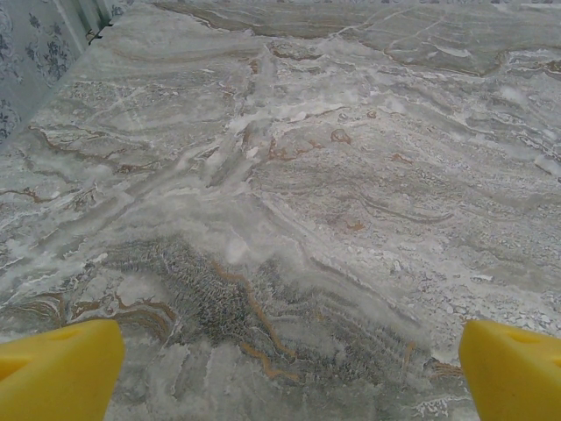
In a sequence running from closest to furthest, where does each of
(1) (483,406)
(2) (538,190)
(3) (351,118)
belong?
1. (1) (483,406)
2. (2) (538,190)
3. (3) (351,118)

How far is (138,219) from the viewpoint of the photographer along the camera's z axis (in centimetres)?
19.3

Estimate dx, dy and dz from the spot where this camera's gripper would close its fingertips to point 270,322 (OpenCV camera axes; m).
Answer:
(-0.006, 0.016, 0.062)

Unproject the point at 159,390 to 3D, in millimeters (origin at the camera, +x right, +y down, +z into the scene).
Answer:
(-49, 73, 139)

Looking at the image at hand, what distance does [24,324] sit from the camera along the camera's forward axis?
157mm

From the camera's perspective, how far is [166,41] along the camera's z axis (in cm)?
32.1

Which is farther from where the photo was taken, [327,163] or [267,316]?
[327,163]

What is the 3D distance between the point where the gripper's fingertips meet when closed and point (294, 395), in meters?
0.059

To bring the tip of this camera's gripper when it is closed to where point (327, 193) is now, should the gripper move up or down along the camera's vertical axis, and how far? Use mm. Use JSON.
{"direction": "up", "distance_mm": 45}

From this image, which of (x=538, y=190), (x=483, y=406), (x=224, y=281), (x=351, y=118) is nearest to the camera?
(x=483, y=406)

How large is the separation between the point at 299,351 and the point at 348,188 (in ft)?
0.321

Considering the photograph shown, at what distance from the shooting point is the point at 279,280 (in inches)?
6.63

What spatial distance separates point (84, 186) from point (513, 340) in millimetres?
221

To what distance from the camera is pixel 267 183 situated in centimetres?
20.7

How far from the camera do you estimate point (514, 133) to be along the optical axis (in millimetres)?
229

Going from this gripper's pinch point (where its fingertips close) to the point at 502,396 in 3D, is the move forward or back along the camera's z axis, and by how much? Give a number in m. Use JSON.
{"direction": "back", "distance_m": 0.017}

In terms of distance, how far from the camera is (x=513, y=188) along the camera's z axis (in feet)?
0.658

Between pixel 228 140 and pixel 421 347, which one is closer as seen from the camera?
pixel 421 347

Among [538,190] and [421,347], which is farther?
[538,190]

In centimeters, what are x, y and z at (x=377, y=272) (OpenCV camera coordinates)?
(4.9, 3.0, 16.9)

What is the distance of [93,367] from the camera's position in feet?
0.269

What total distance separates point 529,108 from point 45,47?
44.6 centimetres

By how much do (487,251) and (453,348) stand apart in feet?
0.189

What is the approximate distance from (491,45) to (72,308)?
373mm

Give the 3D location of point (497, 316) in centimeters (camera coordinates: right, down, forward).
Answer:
(9.9, 4.8, 15.4)

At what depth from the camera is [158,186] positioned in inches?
8.18

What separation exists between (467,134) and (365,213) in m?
0.102
